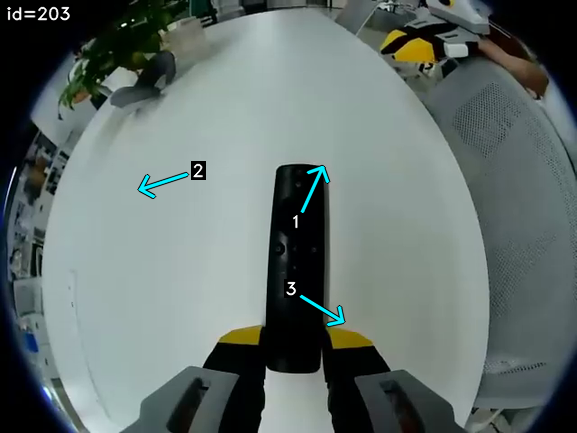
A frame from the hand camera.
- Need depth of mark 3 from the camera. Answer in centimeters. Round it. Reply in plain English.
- Estimated at 13 centimetres.
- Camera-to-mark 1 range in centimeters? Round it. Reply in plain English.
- Looks like 16 centimetres.
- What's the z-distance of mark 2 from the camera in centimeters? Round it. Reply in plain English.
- The depth is 17 centimetres.
